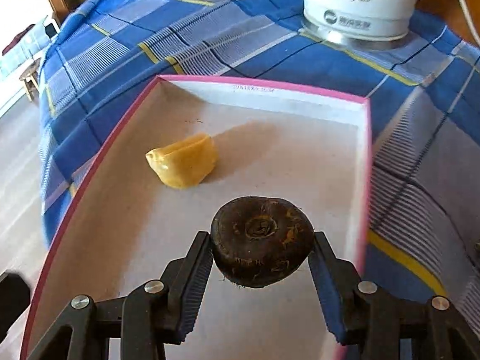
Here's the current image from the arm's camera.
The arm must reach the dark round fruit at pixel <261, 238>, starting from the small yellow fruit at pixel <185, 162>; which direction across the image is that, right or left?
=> Right
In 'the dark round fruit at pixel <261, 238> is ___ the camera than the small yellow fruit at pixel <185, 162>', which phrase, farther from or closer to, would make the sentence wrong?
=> Farther from
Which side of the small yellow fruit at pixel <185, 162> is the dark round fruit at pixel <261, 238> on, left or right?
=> Right
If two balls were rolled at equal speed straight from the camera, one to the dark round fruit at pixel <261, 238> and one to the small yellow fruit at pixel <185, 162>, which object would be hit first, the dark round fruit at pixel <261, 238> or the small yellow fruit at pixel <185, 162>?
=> The dark round fruit
